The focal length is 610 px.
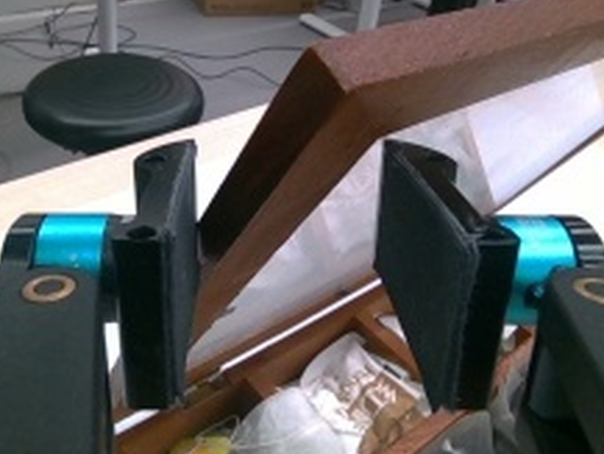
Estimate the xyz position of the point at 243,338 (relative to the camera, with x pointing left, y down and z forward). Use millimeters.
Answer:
(24, 45, 248)

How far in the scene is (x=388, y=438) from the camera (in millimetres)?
249

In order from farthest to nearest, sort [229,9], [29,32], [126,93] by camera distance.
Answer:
[229,9]
[29,32]
[126,93]

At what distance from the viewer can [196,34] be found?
2378 mm

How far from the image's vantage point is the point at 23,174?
1.517 metres

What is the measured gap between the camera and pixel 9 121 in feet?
5.592

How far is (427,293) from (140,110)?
94.0cm

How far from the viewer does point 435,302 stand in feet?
0.293

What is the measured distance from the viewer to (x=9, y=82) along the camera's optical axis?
1884 millimetres

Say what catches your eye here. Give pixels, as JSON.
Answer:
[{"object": "lid", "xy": [541, 26]}]

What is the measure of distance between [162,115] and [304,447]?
2.678ft

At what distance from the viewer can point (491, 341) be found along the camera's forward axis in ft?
0.275

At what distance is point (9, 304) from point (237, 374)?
0.625 ft

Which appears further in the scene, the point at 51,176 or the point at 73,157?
the point at 73,157

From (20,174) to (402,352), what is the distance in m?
1.479

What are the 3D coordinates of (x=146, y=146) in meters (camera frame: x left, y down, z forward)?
(0.134, -0.069, 0.502)

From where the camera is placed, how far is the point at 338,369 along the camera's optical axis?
273 millimetres

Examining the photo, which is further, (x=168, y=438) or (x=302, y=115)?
(x=168, y=438)
